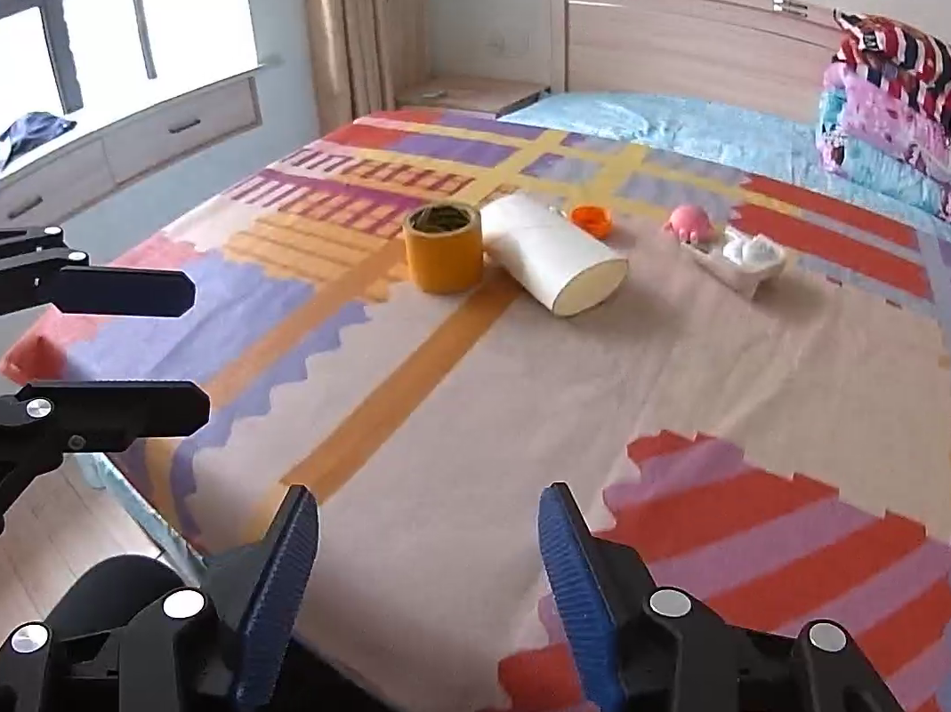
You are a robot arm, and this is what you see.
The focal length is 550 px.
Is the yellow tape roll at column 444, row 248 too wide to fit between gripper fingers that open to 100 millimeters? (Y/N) N
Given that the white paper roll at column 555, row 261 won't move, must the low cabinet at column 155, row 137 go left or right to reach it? right
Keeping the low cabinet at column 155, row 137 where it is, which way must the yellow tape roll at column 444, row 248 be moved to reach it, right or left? left
